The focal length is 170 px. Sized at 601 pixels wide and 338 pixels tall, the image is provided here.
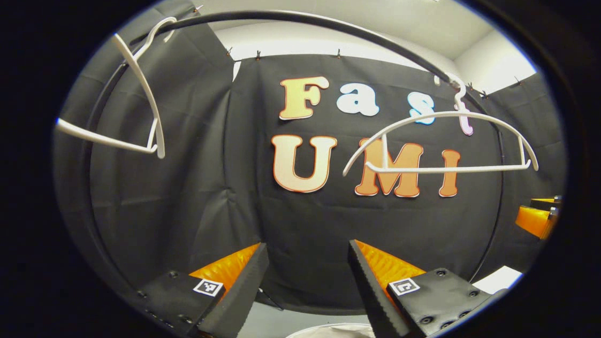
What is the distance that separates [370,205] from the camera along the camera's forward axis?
73.0 centimetres

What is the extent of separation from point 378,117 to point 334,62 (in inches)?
18.78

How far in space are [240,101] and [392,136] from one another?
842 mm

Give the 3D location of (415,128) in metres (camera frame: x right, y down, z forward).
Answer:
(0.589, -0.238, 0.715)

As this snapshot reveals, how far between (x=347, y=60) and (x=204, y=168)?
3.477 feet

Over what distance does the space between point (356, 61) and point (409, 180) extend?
0.850 m

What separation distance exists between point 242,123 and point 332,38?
3.968ft

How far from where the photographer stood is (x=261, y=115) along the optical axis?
0.859m

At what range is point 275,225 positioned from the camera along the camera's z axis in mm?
842

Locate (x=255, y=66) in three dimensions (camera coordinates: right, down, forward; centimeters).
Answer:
(-30.0, -74.7, 88.4)

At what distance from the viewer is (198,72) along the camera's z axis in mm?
583

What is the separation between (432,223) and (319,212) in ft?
2.048

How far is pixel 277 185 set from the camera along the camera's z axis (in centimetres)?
82.9

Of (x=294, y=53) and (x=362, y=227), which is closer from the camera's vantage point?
(x=362, y=227)

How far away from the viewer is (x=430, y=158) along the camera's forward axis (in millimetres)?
693

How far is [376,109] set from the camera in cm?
78.2

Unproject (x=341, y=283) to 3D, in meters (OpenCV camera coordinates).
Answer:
(0.230, 0.769, 0.771)

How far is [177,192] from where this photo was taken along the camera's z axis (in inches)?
21.97

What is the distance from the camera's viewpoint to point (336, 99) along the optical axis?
32.01 inches
